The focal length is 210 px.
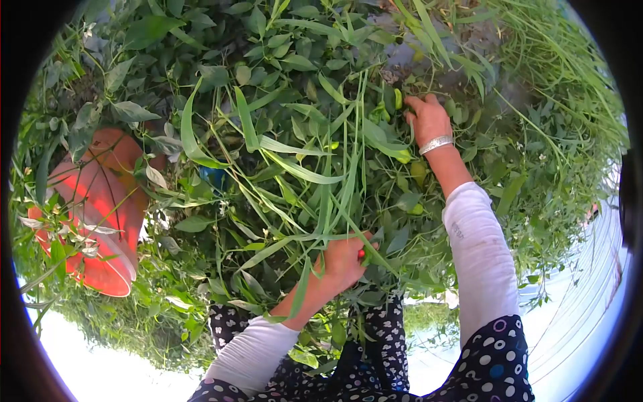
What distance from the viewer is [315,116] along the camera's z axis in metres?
0.237

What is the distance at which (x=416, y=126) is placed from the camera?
1.008 ft

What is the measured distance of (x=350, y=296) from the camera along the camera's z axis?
1.087 ft

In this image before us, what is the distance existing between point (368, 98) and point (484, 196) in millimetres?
291

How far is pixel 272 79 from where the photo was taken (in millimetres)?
255

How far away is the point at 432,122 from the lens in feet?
0.922

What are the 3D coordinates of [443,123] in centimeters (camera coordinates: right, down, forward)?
(19.8, -12.9, 27.7)

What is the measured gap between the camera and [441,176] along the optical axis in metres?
0.276

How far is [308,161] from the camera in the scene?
0.281 meters

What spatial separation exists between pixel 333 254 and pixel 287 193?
0.104m

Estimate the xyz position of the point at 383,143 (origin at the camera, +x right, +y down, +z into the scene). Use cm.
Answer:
(9.6, -9.2, 30.5)

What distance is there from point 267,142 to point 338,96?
0.122m

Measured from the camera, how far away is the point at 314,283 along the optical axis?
10.42 inches

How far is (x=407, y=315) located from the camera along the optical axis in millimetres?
1393

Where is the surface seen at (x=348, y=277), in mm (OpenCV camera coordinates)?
(37, 107, 277)

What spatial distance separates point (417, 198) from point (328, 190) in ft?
0.513
